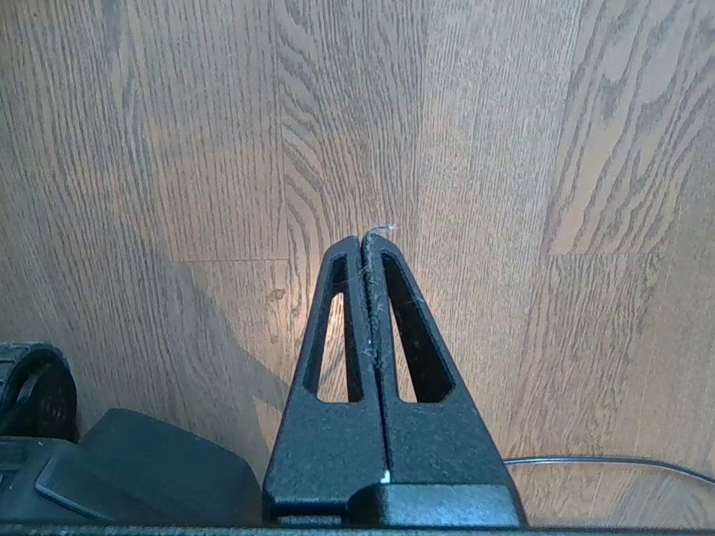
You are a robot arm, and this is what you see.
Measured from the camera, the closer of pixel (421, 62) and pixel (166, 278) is pixel (421, 62).
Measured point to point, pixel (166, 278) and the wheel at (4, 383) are 170 mm apart.
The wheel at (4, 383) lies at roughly 409 mm from the camera.
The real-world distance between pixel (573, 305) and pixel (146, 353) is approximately 459 mm.
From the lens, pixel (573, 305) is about 507 mm away.
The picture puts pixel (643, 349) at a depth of 535 mm.
